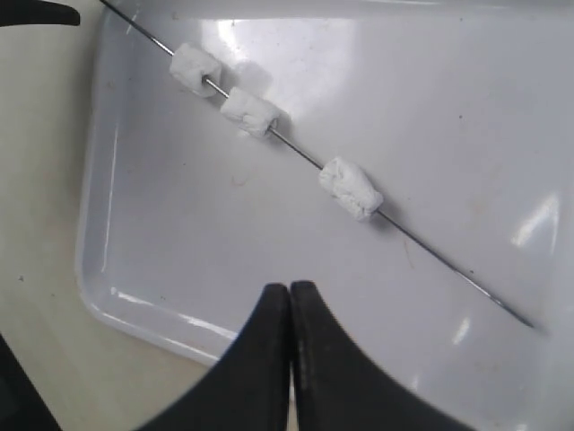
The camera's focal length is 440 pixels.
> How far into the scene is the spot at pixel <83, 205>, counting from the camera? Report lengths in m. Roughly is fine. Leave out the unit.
0.27
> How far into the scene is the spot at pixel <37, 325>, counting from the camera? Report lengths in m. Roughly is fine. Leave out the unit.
0.30
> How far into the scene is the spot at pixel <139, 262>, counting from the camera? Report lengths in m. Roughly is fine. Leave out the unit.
0.26
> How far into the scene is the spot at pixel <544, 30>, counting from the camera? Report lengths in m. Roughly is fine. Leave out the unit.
0.17
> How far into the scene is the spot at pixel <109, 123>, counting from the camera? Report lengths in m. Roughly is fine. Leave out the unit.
0.26
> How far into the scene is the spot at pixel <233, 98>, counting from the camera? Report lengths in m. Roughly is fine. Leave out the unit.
0.22
